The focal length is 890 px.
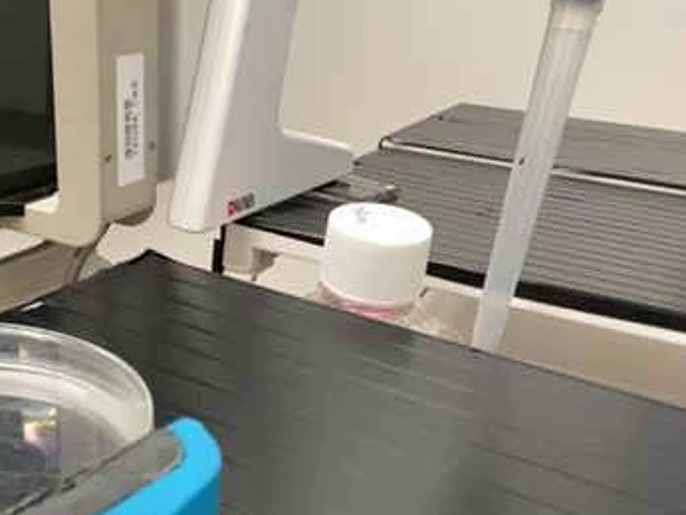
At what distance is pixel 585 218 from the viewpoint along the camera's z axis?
0.536 m

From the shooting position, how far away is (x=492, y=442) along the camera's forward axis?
269mm

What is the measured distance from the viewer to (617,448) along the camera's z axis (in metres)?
0.275

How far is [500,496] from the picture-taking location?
9.50 inches

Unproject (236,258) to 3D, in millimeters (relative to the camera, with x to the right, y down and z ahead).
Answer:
(-54, 0, 453)

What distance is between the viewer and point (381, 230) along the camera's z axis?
1.164 feet

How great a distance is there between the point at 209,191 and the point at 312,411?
15.8 cm

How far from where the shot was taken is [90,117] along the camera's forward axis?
36.6 cm

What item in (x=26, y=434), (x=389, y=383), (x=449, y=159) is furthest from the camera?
(x=449, y=159)

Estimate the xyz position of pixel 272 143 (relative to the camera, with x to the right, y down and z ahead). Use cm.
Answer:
(-3.5, -5.6, 44.8)

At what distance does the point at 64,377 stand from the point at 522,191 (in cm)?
19.1

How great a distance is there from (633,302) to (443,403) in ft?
0.485

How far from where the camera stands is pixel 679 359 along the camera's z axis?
387 millimetres

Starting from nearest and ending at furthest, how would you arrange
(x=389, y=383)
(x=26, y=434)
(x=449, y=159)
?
1. (x=26, y=434)
2. (x=389, y=383)
3. (x=449, y=159)

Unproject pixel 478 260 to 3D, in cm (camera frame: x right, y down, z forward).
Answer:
(6.5, 0.2, 44.2)

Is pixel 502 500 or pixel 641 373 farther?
pixel 641 373

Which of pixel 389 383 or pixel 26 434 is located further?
pixel 389 383

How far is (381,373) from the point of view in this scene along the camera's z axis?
0.307 m

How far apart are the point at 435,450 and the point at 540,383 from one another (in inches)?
2.65

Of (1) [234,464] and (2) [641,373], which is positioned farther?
(2) [641,373]

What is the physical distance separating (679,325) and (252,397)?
205 mm

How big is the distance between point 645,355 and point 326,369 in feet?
0.525

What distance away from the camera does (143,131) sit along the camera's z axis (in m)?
0.398
